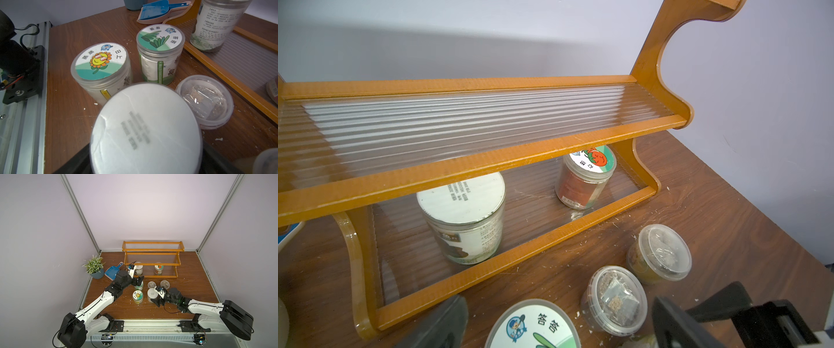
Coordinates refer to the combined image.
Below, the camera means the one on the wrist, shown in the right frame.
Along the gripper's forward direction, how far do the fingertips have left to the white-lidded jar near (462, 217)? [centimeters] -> Approx. 9cm.
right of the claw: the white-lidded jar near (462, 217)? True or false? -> False.
